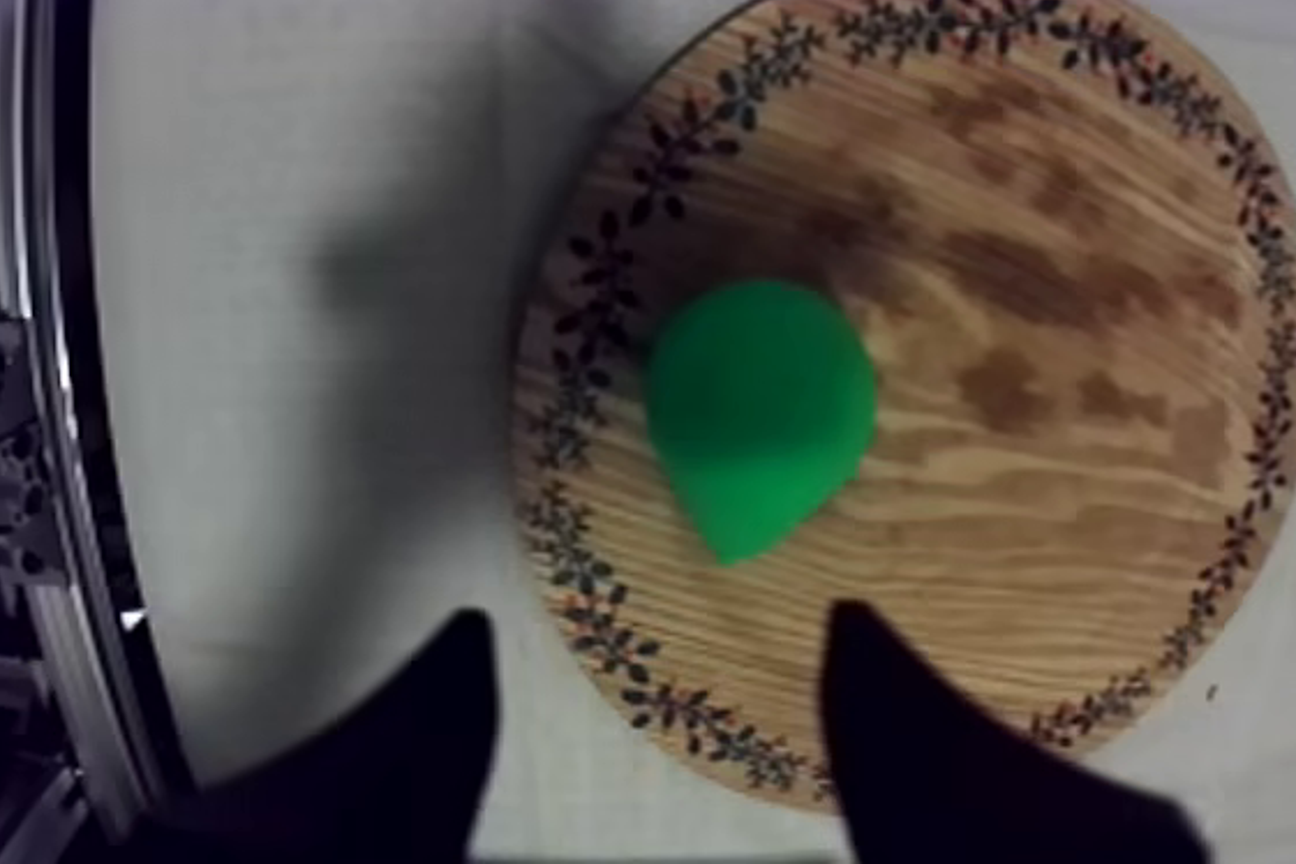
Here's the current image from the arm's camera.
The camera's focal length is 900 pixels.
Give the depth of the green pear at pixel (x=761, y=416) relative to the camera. 0.227 m
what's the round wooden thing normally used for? It's normally used for serving food or as a placemat or trivet.
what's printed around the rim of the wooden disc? a ring of dark leafy sprigs
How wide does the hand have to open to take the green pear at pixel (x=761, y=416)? 0.062 m
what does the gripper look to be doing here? It looks to be either picking up the green object or having just set it down, with its jaws open nearby.
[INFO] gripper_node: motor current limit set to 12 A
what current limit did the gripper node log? The gripper node logged a motor current limit of 12 A.
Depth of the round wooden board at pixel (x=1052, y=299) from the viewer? 0.278 m
